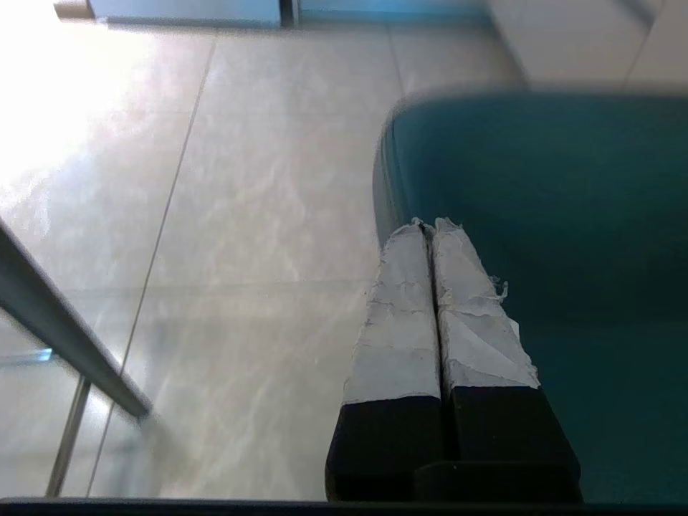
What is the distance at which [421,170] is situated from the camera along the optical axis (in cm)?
28.2

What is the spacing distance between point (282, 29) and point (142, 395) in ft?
4.436

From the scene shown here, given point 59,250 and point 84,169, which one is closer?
point 59,250

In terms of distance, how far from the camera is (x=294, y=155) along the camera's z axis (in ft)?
4.073

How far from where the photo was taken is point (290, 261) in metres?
1.007

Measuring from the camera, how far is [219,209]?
1105 mm

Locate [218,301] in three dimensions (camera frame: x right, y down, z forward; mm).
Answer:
(-244, 86, 938)

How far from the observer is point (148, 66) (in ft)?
4.851

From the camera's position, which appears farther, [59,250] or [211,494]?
[59,250]

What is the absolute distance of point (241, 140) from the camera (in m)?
1.275

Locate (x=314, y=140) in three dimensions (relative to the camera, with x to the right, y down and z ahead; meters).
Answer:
(-0.078, -0.318, 1.280)

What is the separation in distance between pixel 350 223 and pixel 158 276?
0.423 metres

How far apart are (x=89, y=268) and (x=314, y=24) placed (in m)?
1.185

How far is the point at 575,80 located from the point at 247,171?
817mm

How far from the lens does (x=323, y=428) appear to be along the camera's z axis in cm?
77.3

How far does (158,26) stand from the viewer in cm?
163.7

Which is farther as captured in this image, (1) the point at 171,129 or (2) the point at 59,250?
(1) the point at 171,129
